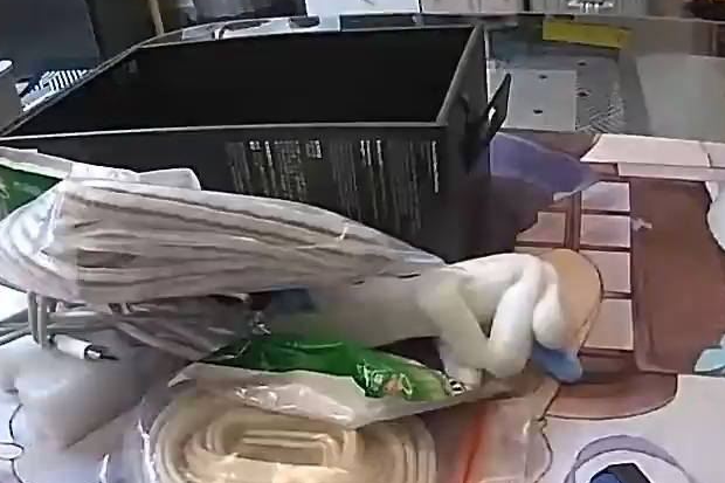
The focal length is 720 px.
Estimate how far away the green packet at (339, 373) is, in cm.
18.7
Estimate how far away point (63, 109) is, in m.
0.301
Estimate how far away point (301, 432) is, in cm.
18.7
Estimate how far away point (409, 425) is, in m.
0.186
